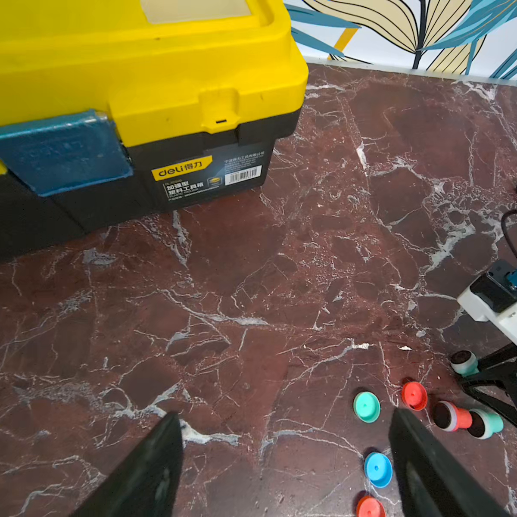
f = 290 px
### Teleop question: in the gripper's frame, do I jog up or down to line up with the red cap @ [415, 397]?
Down

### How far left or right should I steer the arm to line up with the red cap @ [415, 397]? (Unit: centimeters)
Right 13.9 cm

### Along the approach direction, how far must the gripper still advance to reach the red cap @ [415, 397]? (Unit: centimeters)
15.4 cm

